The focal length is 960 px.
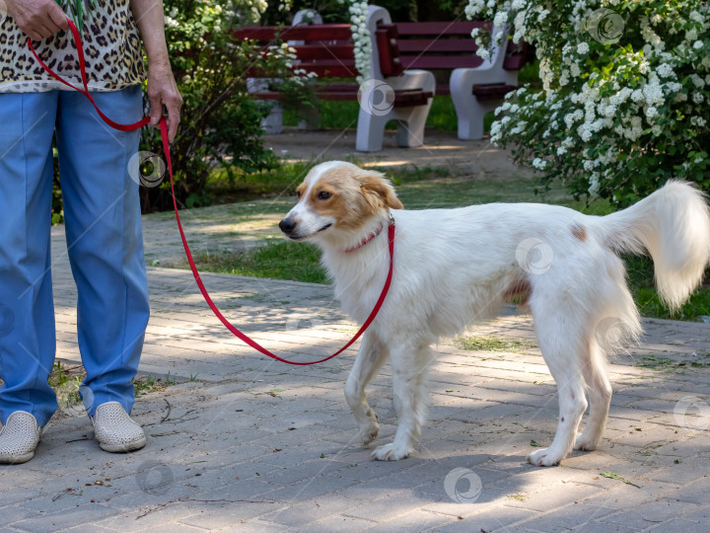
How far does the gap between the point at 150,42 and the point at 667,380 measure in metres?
2.90

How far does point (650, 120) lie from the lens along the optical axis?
6.10 m

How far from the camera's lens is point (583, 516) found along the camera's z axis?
3.14m

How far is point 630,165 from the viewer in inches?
248

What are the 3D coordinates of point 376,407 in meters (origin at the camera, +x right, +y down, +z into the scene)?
(0.10, 0.66, 4.48)

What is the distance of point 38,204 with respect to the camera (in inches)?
153

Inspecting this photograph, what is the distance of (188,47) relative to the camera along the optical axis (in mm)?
9753

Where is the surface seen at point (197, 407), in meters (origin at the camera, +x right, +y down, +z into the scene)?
(-0.72, 0.65, 4.43)

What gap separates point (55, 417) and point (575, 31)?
4340 millimetres

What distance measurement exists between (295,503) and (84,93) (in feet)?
5.95

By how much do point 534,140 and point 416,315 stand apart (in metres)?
4.20

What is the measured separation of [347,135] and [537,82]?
7.87m

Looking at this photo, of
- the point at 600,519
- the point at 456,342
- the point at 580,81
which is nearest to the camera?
the point at 600,519

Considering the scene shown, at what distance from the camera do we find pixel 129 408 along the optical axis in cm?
410

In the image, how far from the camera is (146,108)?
9.43 m

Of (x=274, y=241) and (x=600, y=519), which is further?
(x=274, y=241)

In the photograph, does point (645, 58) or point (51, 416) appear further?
point (645, 58)

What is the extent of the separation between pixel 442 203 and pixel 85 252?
5769 mm

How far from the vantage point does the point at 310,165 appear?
12.3 meters

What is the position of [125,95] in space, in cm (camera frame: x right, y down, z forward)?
(-94, -70, 396)

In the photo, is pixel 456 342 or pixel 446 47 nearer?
pixel 456 342

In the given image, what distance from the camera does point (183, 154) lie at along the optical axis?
33.4 feet

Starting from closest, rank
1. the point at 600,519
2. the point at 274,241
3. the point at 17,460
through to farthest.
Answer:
the point at 600,519 → the point at 17,460 → the point at 274,241
